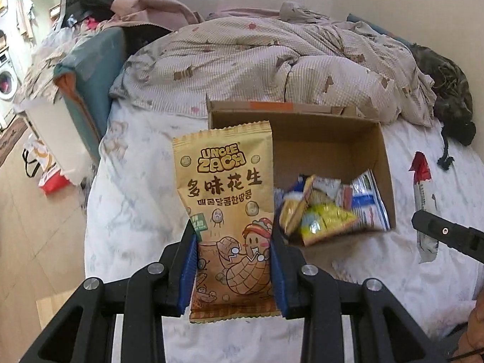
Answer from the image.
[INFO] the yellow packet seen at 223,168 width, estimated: 4 centimetres.
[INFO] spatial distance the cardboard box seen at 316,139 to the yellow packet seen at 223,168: 32 centimetres.
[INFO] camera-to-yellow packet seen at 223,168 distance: 12 centimetres.
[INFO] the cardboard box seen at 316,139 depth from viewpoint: 38 centimetres.
